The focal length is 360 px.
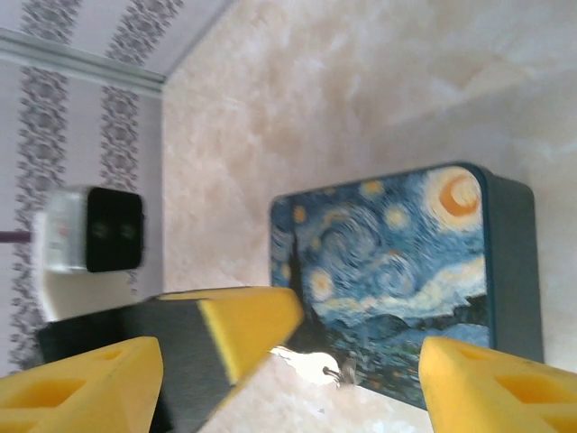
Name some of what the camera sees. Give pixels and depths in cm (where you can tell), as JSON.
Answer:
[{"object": "tin", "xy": [397, 262], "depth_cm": 20.2}, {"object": "padlock", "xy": [306, 361]}, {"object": "counter", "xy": [361, 108], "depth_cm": 32.3}]

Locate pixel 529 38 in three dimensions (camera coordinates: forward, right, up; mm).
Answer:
(219, 150, 114)

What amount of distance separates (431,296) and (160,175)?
0.71 m

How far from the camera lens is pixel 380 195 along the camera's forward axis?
0.695 feet

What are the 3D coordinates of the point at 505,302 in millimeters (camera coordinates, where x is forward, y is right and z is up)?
(171, 105, -40)

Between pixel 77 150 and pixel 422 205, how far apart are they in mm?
705

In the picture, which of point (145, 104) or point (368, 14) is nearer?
point (368, 14)

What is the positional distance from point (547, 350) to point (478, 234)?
10.1 centimetres

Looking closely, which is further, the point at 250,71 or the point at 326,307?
the point at 250,71

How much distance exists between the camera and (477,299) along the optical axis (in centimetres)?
16.7

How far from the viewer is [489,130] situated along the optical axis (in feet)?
0.77

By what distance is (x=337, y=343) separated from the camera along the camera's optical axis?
23.5 cm

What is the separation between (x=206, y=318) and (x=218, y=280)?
0.39 meters

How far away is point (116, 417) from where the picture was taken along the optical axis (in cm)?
7.2

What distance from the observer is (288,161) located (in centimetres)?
40.3

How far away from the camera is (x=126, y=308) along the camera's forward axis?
15.4 centimetres

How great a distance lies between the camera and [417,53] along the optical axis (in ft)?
0.92

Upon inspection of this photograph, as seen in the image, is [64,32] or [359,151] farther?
[64,32]
